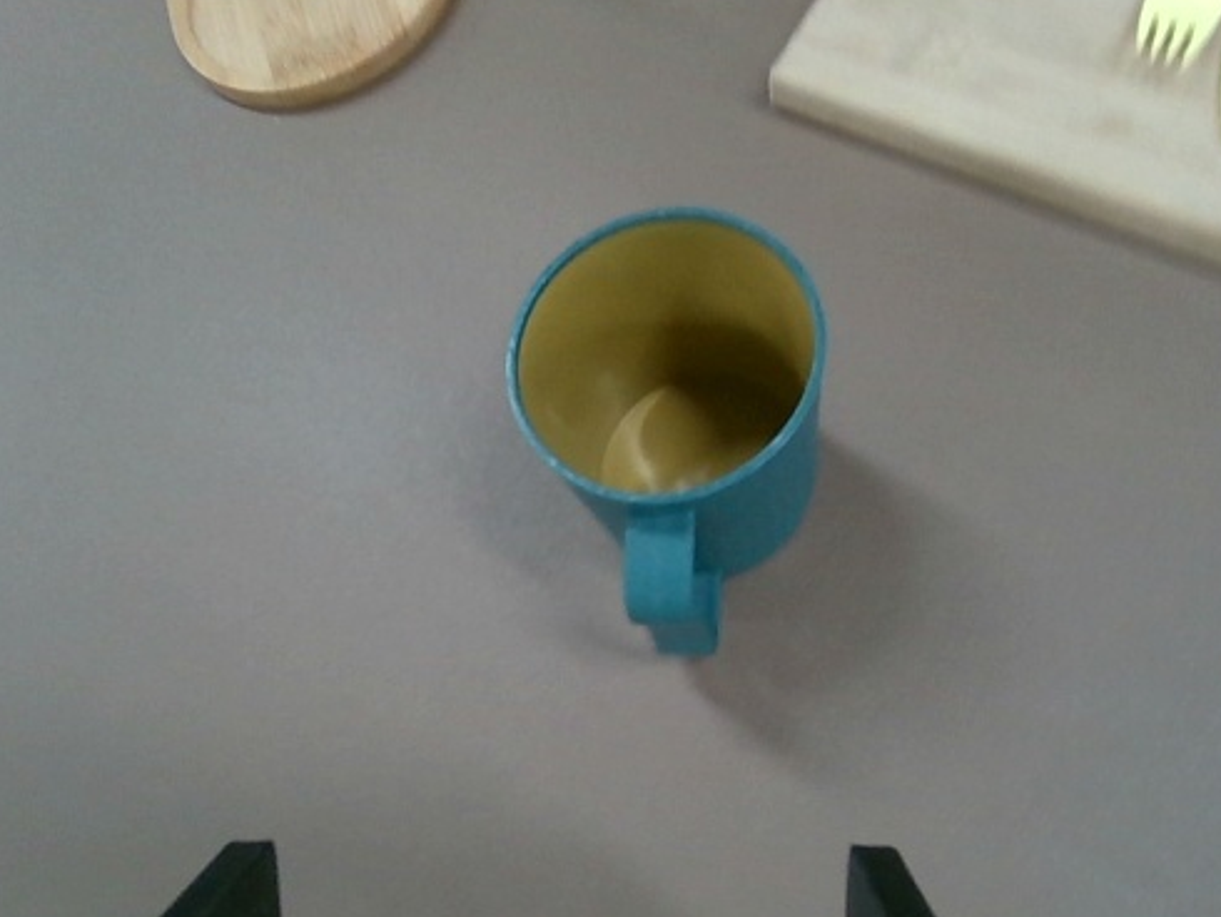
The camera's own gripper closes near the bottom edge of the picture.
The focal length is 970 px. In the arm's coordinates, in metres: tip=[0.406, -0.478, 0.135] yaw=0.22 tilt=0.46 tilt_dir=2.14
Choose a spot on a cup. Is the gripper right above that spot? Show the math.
Cup: pixel (669, 345)
Where the gripper would land: (672, 891)
Gap right in the image ~ 0.011 m
Gap up in the image ~ 0.165 m
Image right, in the arm's axes = (cos(yaw), sin(yaw)) = (cos(0.22), sin(0.22)) = (0.976, 0.218)
Image up, in the arm's axes = (-sin(yaw), cos(yaw)) = (-0.218, 0.976)
Move = gap right * image right + gap up * image up = 0.011 * (0.976, 0.218) + 0.165 * (-0.218, 0.976) = (-0.025, 0.163) m
Target = tip + move = (0.406, -0.478) + (-0.025, 0.163) = (0.381, -0.315) m
Distance to move = sqrt((-0.025)**2 + 0.163**2) = 0.165 m
Lined up (within 0.02 m)? 0.165 >= 0.02, so no
